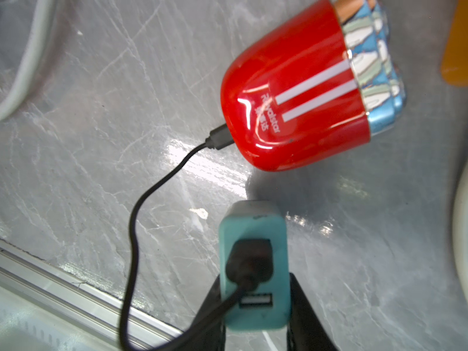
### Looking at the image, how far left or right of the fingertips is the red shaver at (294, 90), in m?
0.014 m to the right, more or less.

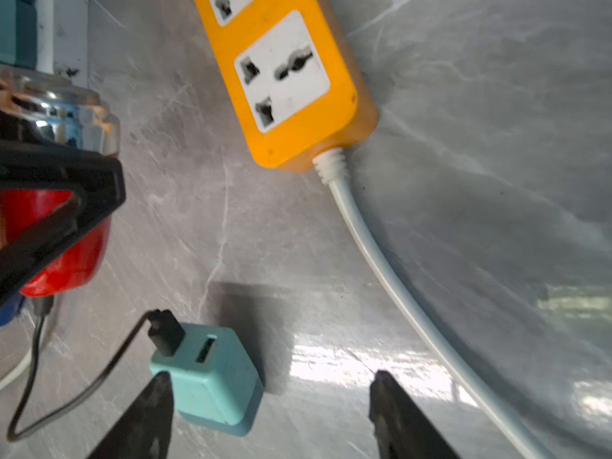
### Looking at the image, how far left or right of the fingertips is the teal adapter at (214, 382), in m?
0.027 m to the left, more or less.

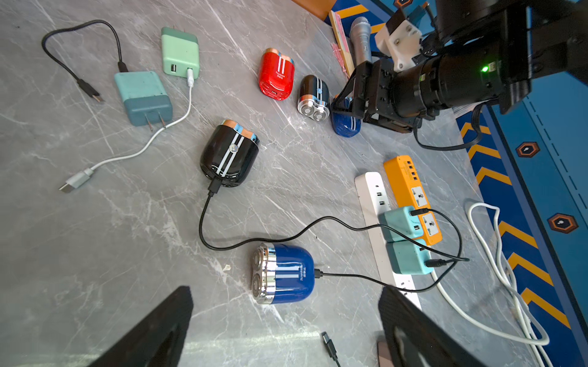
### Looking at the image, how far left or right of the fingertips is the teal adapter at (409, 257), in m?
0.164 m to the right, more or less.

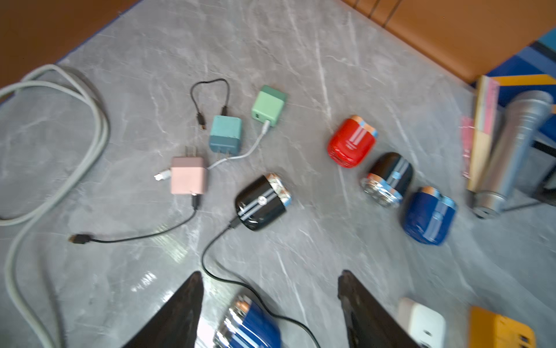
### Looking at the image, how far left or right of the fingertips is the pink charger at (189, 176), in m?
0.107 m to the left, more or less.

